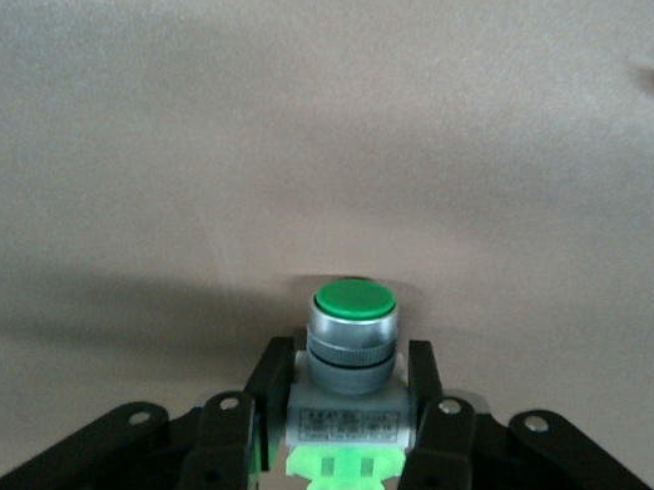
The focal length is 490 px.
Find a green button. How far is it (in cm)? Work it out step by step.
Location: (345, 298)
Opposite edges: (316, 300), (395, 300)
Size in the image = 395 - 316 = 79 px
Physical size: about 2.4 cm
Distance = focal length * physical size / size in the image = 490 * 2.4 / 79 = 14.9 cm
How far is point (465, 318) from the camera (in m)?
0.17
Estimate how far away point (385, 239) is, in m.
0.16
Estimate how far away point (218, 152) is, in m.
0.14
